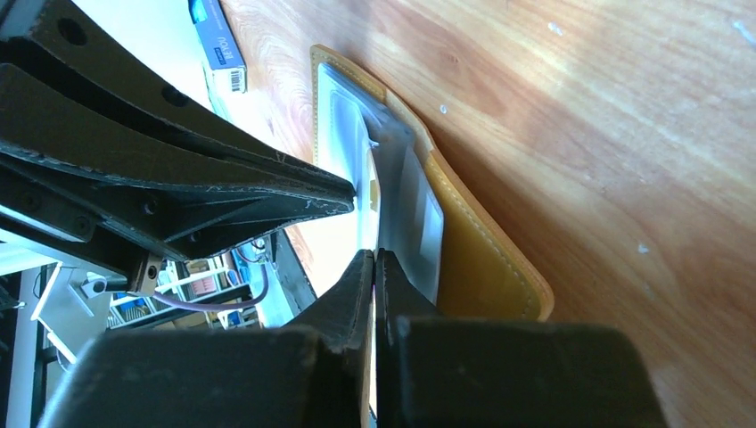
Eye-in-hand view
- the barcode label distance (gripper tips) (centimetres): 30
